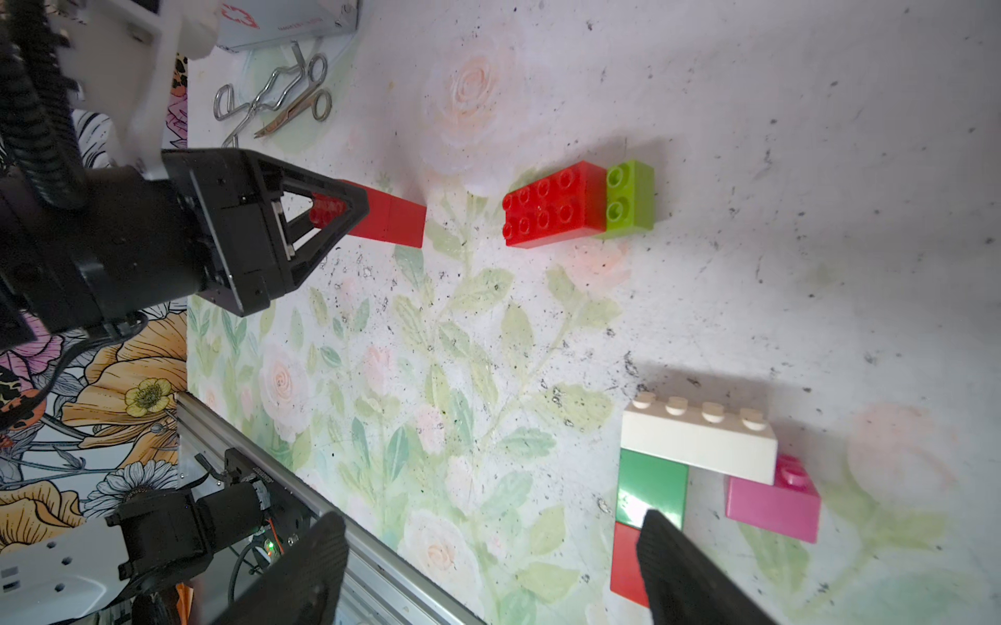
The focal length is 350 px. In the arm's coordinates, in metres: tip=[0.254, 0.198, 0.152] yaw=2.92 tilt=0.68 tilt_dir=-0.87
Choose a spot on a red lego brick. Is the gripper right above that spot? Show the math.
Red lego brick: at (554, 211)
Where the gripper would land: (620, 401)
Offset right in the picture ≈ -0.030 m
Offset up in the picture ≈ 0.103 m
Picture right, in the arm's axes = (cos(yaw), sin(yaw)) = (cos(2.92), sin(2.92)) = (-0.976, 0.220)
Picture up, in the arm's axes = (-sin(yaw), cos(yaw)) = (-0.220, -0.976)
Move = offset right * picture right + offset up * picture up = -0.030 * (-0.976, 0.220) + 0.103 * (-0.220, -0.976) = (0.007, -0.107) m
New position = tip + move = (0.254, 0.198) + (0.007, -0.107) = (0.261, 0.091) m
Distance to move = sqrt(0.007^2 + (-0.107)^2) = 0.107 m
Lined up (within 0.02 m)? 0.107 >= 0.02, so no
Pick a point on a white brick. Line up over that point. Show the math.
White brick: at (721, 441)
Where the gripper would land: (620, 401)
Offset right in the picture ≈ 0.052 m
Offset up in the picture ≈ -0.002 m
Picture right, in the arm's axes = (cos(yaw), sin(yaw)) = (cos(2.92), sin(2.92)) = (-0.976, 0.220)
Picture up, in the arm's axes = (-sin(yaw), cos(yaw)) = (-0.220, -0.976)
Move = offset right * picture right + offset up * picture up = 0.052 * (-0.976, 0.220) + (-0.002) * (-0.220, -0.976) = (-0.050, 0.013) m
New position = tip + move = (0.254, 0.198) + (-0.050, 0.013) = (0.204, 0.211) m
Distance to move = sqrt((-0.050)^2 + 0.013^2) = 0.052 m
Already lined up (within 0.02 m)? 0.052 >= 0.02, so no
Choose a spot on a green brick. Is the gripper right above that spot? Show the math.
Green brick: at (651, 478)
Where the gripper would land: (620, 401)
Offset right in the picture ≈ 0.023 m
Offset up in the picture ≈ -0.026 m
Picture right, in the arm's axes = (cos(yaw), sin(yaw)) = (cos(2.92), sin(2.92)) = (-0.976, 0.220)
Picture up, in the arm's axes = (-sin(yaw), cos(yaw)) = (-0.220, -0.976)
Move = offset right * picture right + offset up * picture up = 0.023 * (-0.976, 0.220) + (-0.026) * (-0.220, -0.976) = (-0.017, 0.030) m
New position = tip + move = (0.254, 0.198) + (-0.017, 0.030) = (0.237, 0.228) m
Distance to move = sqrt((-0.017)^2 + 0.030^2) = 0.034 m
Lined up (within 0.02 m)? 0.034 >= 0.02, so no
